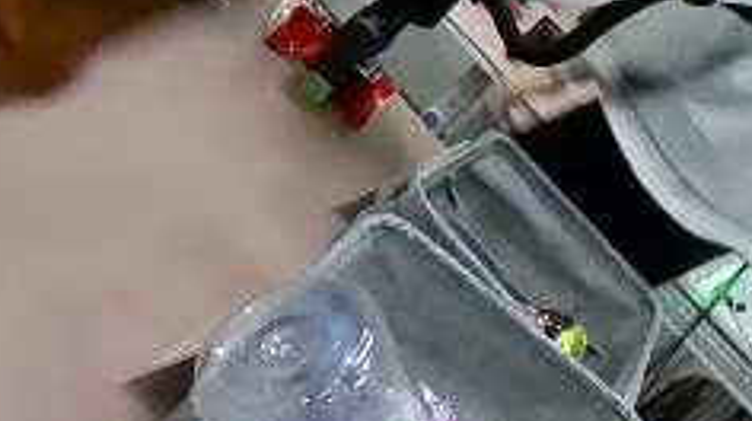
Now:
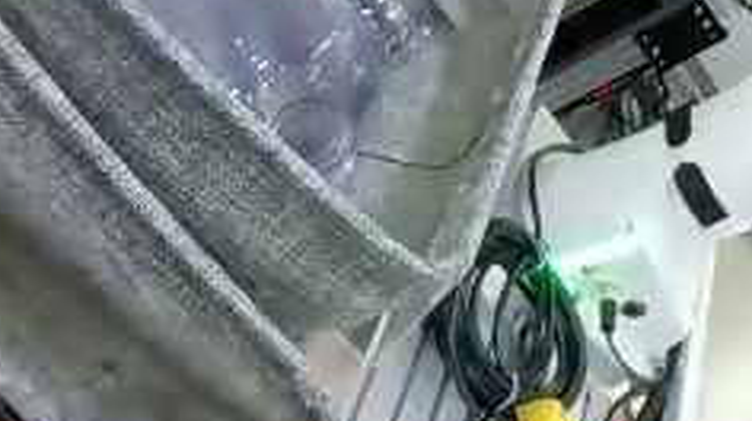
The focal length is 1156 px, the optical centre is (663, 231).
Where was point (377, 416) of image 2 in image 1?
out of view
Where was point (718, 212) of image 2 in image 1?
out of view
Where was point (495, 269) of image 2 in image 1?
out of view
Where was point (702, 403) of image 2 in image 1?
out of view
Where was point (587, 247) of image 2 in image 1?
out of view
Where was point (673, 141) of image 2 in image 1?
out of view
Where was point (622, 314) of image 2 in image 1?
out of view
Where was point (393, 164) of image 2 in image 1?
out of view
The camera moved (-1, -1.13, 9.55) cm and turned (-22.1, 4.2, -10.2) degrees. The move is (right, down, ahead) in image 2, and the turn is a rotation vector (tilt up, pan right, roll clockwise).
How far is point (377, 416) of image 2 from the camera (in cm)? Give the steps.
Match in image 1: out of view, so can't triangulate
Depth: about 71.4 cm
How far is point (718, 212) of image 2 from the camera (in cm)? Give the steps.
Match in image 1: out of view, so can't triangulate
Depth: about 92.5 cm
